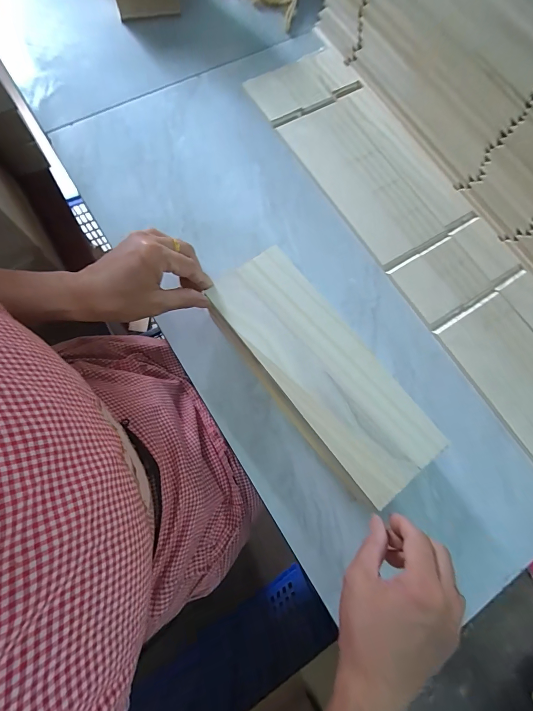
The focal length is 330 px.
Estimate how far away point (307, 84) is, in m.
0.52
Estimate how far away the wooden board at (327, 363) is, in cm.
34.8
